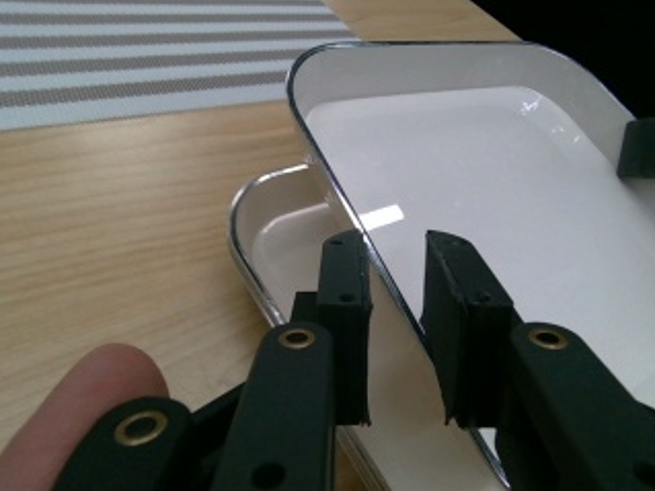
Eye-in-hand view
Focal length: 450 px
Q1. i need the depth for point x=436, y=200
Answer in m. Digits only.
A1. 0.178

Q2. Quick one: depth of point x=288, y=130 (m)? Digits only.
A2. 0.225

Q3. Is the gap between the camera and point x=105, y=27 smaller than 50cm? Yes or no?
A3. yes

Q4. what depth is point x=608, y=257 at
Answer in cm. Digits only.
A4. 18.2

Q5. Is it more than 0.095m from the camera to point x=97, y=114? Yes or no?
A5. yes

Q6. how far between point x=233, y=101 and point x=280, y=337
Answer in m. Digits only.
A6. 0.186

